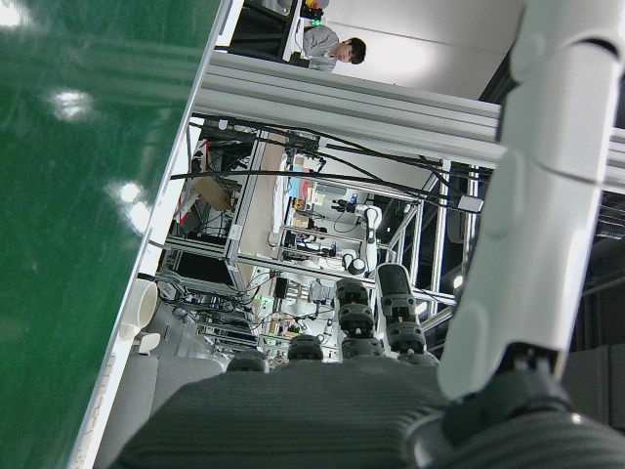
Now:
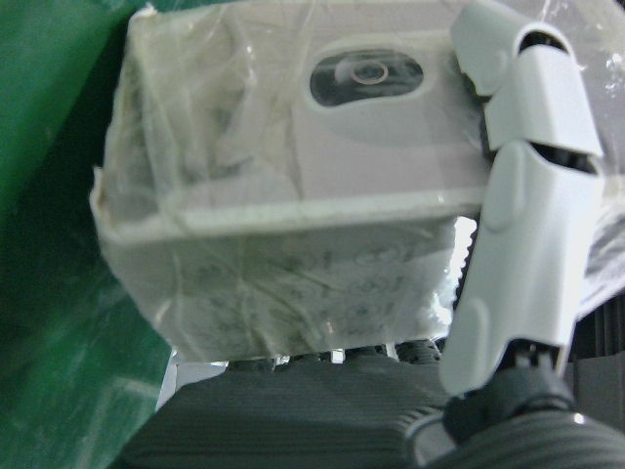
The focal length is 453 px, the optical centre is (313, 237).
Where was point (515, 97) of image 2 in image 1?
moved
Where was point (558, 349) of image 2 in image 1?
on the gripper
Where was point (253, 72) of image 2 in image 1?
out of view
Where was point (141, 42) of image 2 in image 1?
out of view
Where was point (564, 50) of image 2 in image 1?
out of view
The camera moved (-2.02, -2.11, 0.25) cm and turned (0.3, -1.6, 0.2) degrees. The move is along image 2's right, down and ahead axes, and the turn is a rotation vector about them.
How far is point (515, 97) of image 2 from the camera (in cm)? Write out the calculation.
In image 1: it moved, so can't triangulate
Depth by eye ≈ 7.5 cm
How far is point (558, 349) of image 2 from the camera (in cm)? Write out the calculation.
In image 1: it moves with the camera, so can't triangulate
Depth by eye ≈ 6.5 cm
